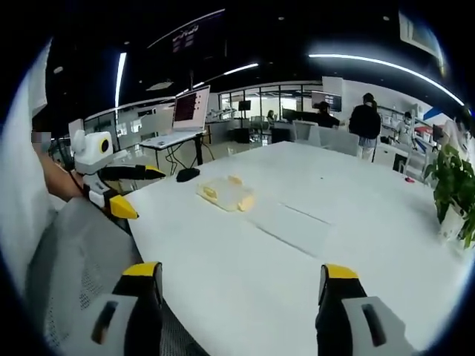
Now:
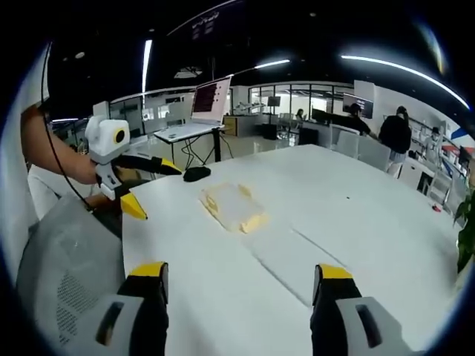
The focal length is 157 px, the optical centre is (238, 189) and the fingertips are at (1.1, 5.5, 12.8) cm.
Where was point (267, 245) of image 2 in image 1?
[263, 217]
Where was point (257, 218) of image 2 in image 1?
[251, 198]
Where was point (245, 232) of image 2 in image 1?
[242, 210]
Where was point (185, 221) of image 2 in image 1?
[187, 210]
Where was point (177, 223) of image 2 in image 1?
[181, 212]
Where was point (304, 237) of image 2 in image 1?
[293, 209]
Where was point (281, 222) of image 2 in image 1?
[271, 199]
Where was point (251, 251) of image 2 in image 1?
[252, 222]
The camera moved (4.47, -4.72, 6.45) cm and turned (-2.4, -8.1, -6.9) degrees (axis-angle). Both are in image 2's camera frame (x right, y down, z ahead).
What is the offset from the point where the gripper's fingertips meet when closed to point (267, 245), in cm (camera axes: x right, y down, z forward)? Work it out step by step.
Same point in image 1: (263, 217)
Lens distortion: too large to triangulate
Estimated depth ≈ 27.7 cm
Right of the camera ≈ 5.5 cm
Down from the camera ≈ 10.6 cm
Offset = (right, down, depth) − fingertips = (5.5, 10.6, 27.7) − (1.1, 5.5, 12.8) = (4.4, 5.1, 14.9) cm
Is that point where the fingertips would close? no
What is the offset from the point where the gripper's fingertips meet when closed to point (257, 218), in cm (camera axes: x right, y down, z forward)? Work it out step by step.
Same point in image 1: (251, 198)
Lens distortion: small
Without the rotation = (251, 198) rotated by (2.4, 8.1, 6.9) degrees = (273, 194)
Shift in y = 194 − 218 = -24 px
Pixels from centre = 194 − 189 = 5 px
Depth = (focal length × move down − pixels from centre × move ahead) / shift = (157 × (-4.72) − 5 × 6.45) / (-24) = (-741.04 − 32.25) / (-24) = -773.29 / (-24) = 32.2 cm
Right of the camera ≈ 4.1 cm
Down from the camera ≈ 6.1 cm
Offset = (right, down, depth) − fingertips = (4.1, 6.1, 32.2) − (1.1, 5.5, 12.8) = (3.0, 0.6, 19.4) cm
Is that point where the fingertips would close? no
